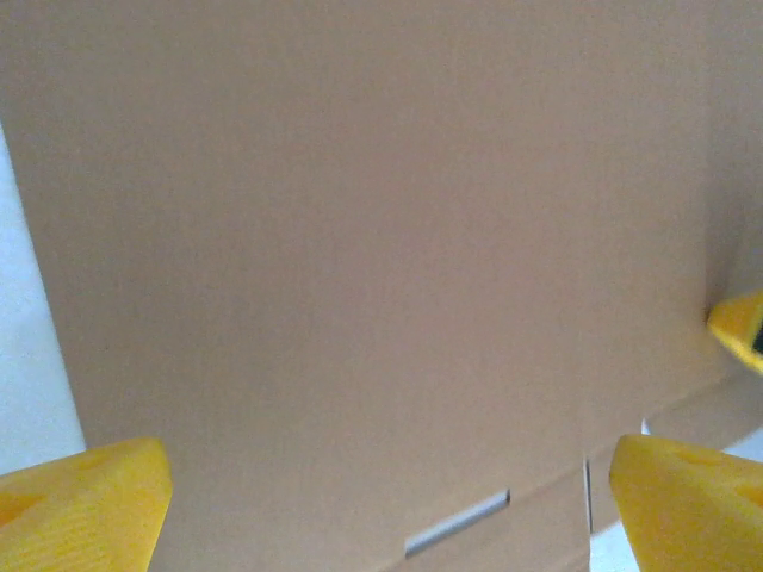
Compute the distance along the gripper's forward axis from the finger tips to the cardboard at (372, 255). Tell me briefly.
9.6 cm or so.
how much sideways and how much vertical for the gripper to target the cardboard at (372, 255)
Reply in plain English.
0.6 cm left and 0.5 cm up to line up with the cardboard at (372, 255).
